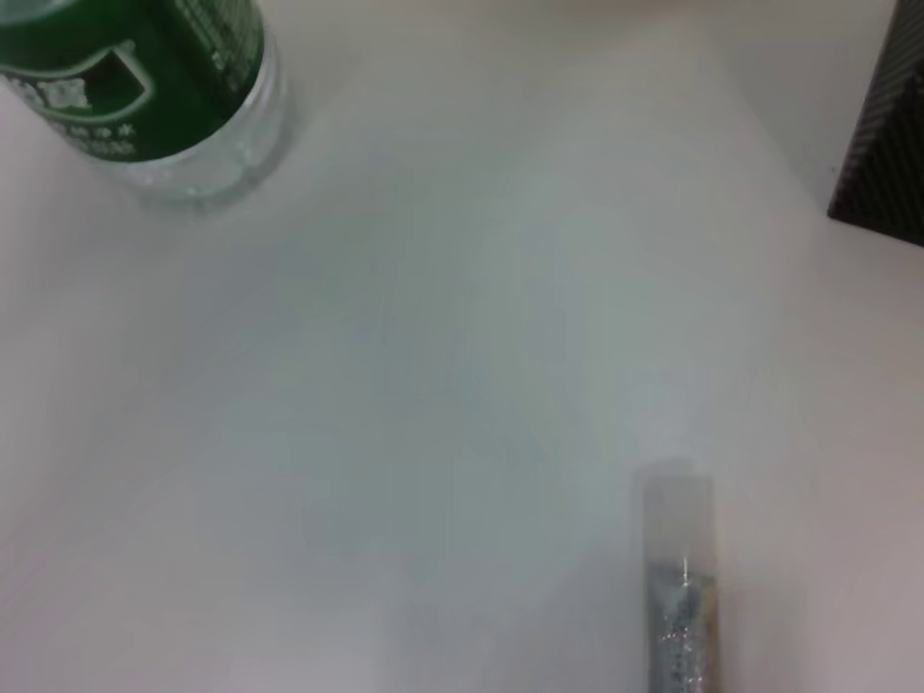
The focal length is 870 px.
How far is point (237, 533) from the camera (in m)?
0.21
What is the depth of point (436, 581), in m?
0.20
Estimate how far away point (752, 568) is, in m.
0.20
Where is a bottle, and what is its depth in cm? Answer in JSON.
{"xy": [168, 90], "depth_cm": 19.7}
